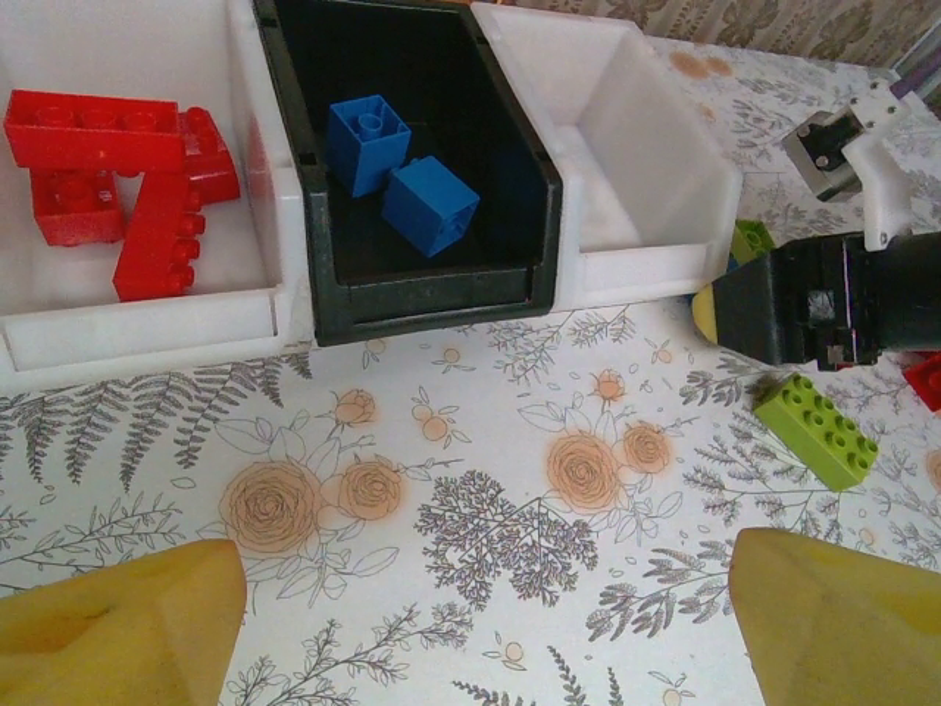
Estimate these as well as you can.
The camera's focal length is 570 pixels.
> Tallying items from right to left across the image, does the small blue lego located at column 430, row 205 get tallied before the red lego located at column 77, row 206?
Yes
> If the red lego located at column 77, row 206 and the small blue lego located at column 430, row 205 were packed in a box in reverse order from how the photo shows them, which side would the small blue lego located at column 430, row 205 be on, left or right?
Left
